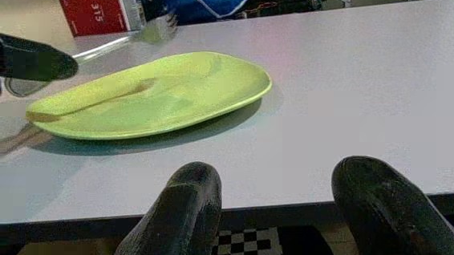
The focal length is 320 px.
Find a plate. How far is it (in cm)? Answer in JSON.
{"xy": [168, 94], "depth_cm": 33.1}
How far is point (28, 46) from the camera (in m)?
0.228
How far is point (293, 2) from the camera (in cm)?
103.2
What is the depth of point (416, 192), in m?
0.073
